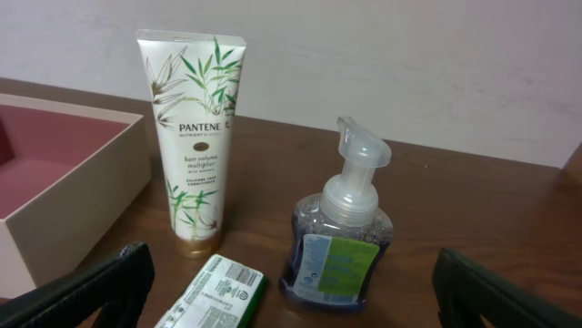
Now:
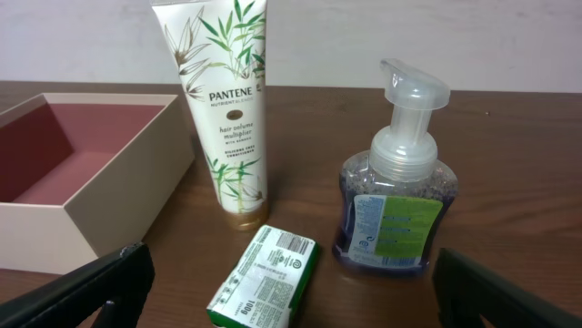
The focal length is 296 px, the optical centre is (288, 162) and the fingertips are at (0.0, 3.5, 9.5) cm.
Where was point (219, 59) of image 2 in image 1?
[194, 94]
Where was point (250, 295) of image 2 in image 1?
[194, 325]
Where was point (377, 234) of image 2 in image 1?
[321, 271]
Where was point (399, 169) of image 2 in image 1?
[345, 215]
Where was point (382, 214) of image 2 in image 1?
[327, 253]
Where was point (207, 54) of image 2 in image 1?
[183, 88]
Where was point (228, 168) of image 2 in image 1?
[187, 195]
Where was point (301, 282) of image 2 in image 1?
[246, 314]
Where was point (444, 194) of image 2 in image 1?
[381, 239]
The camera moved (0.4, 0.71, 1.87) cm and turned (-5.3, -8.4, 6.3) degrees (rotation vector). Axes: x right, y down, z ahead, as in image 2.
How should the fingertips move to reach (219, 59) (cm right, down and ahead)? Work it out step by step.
In image 1: (194, 94)
Lens distortion: small
Corrected for the turn = (194, 94) rotated by (5.3, 8.4, -6.3) degrees = (230, 76)
Disparity in y = 76 − 59 = 17 px
Pixels from centre = 76 − 162 = -86 px
Depth = (focal length × move down − pixels from centre × move ahead) ÷ disparity = (296 × 0.71 − (-86) × 1.87) ÷ 17 = (210.16 − (-160.82)) ÷ 17 = 370.98 ÷ 17 = 21.8 cm
Right of the camera = (x − centre x) × depth ÷ focal length = (219 − 288) × 21.8 ÷ 296 = -5.1 cm
Down from the camera = (y − centre y) × depth ÷ focal length = (59 − 162) × 21.8 ÷ 296 = -7.6 cm
Offset = (right, down, depth) − fingertips = (-5.1, -7.6, 21.8) − (0.0, 3.5, 9.5) = (-5.1, -11.1, 12.3) cm
Would closing now pinch that exact spot? no
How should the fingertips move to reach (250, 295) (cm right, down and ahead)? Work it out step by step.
In image 1: (194, 325)
Lens distortion: small
Corrected for the turn = (194, 325) rotated by (5.3, 8.4, -6.3) degrees = (258, 293)
Disparity in x = 258 − 250 = 8 px, too small to triangulate
Depth by eye ≈ 21.5 cm
Right of the camera = (x − centre x) × depth ÷ focal length = (250 − 288) × 21.5 ÷ 296 = -2.8 cm
Down from the camera = (y − centre y) × depth ÷ focal length = (295 − 162) × 21.5 ÷ 296 = 9.7 cm
Offset = (right, down, depth) − fingertips = (-2.8, 9.7, 21.5) − (0.0, 3.5, 9.5) = (-2.8, 6.2, 12.0) cm
Would closing now pinch that exact spot? no
